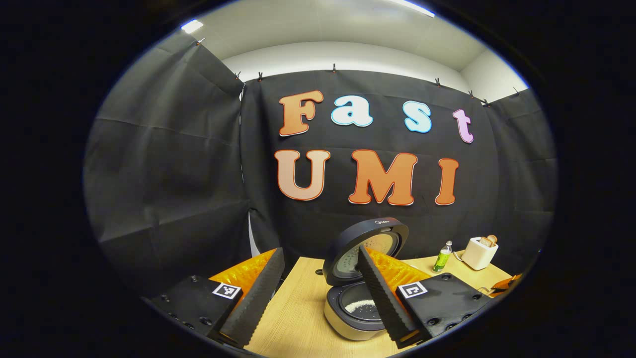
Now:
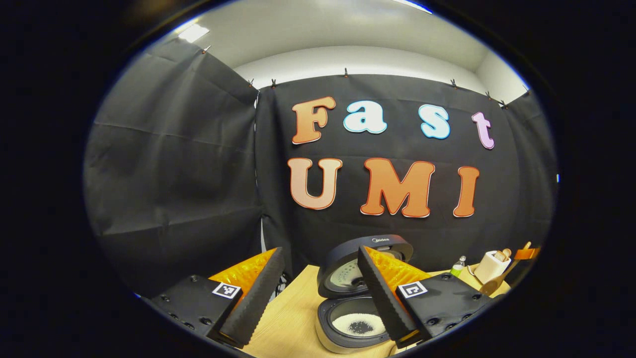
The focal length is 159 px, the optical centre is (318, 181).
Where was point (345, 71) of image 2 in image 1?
[333, 67]
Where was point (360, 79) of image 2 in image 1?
[348, 74]
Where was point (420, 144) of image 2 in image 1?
[404, 137]
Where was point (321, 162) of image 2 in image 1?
[309, 153]
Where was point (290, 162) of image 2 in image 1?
[277, 154]
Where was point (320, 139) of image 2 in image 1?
[307, 132]
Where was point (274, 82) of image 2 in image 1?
[261, 75]
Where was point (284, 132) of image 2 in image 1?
[270, 124]
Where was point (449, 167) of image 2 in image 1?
[430, 159]
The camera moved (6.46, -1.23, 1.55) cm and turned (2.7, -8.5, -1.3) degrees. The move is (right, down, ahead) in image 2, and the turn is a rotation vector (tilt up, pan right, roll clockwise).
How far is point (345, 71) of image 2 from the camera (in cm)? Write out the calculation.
Same point in image 1: (333, 67)
Lens distortion: too large to triangulate
Estimated depth ~ 84.9 cm
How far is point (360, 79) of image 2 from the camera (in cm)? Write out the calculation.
Same point in image 1: (348, 74)
Lens distortion: too large to triangulate
Estimated depth ~ 80.6 cm
